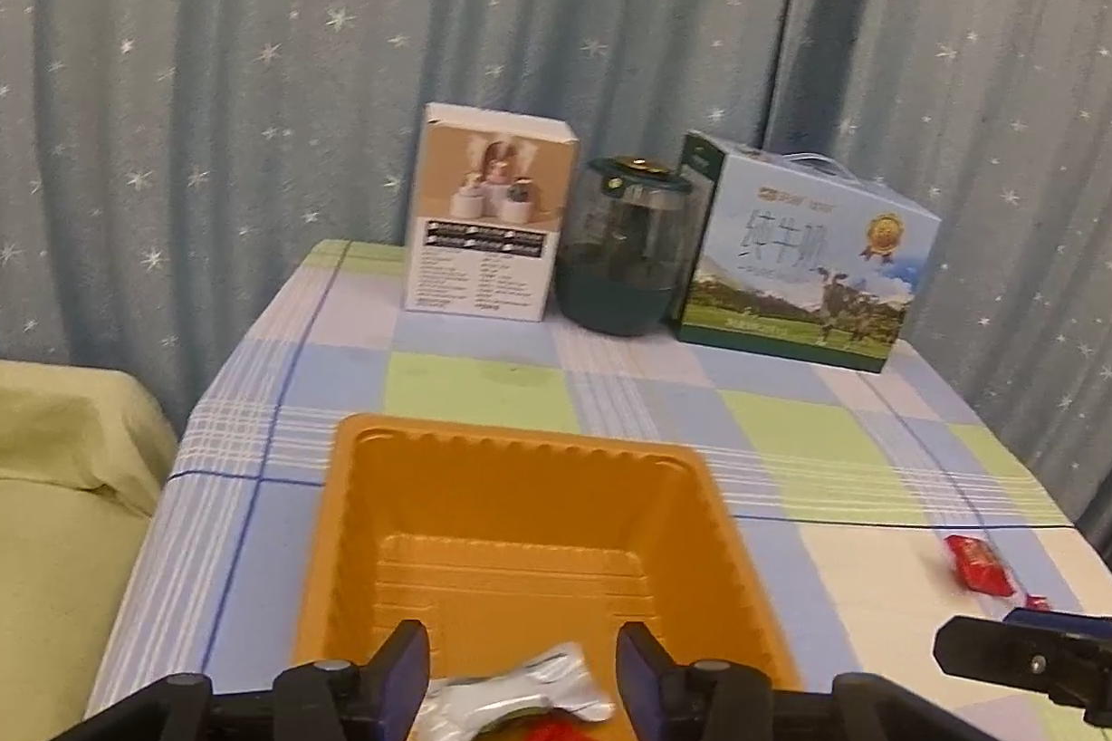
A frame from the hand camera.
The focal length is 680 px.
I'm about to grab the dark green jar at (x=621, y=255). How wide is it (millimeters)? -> I'd put it at 115 mm.
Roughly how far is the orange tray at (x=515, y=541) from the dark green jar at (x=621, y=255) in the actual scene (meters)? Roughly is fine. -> They're about 0.33 m apart.
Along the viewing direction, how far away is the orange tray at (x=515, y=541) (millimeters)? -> About 406 mm from the camera.
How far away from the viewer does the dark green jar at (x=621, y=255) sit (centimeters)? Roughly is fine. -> The depth is 61 cm.
